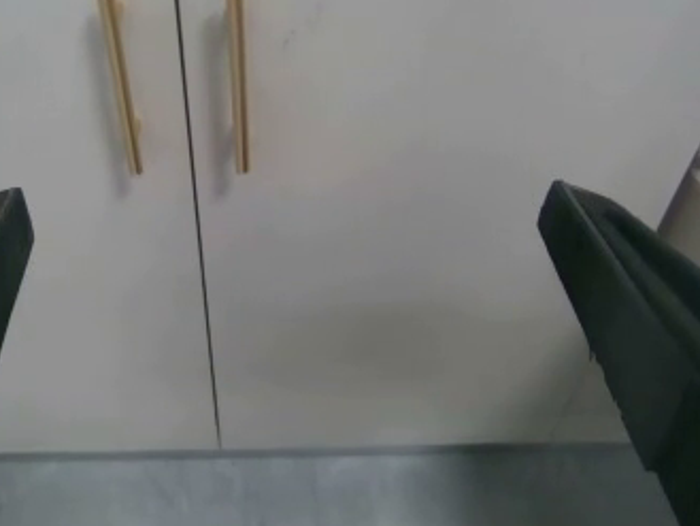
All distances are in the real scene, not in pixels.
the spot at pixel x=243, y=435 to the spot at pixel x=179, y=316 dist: 9 inches
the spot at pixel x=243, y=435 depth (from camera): 31 inches
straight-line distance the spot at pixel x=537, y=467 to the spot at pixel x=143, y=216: 26 inches
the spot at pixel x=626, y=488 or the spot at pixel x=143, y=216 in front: The spot at pixel x=143, y=216
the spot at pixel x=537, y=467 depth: 38 inches
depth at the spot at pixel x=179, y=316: 25 inches
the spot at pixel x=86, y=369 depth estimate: 27 inches
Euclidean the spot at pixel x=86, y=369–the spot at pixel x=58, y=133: 11 inches
